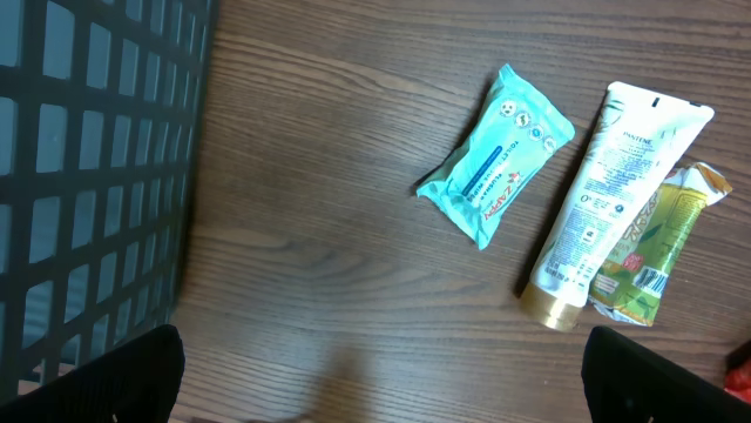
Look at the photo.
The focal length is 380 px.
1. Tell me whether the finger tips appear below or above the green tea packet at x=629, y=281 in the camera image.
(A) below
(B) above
A
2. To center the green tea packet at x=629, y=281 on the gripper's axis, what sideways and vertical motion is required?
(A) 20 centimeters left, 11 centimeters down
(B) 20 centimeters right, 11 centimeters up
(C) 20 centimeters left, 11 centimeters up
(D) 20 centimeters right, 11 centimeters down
D
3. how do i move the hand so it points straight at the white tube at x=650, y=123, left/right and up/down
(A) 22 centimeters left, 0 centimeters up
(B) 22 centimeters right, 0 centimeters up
B
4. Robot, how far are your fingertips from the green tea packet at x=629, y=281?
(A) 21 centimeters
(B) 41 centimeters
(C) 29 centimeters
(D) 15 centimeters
C
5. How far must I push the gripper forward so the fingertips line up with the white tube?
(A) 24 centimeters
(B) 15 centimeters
A
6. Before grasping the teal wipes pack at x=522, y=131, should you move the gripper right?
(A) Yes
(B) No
A
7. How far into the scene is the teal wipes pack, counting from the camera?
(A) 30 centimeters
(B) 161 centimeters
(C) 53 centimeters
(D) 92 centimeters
A
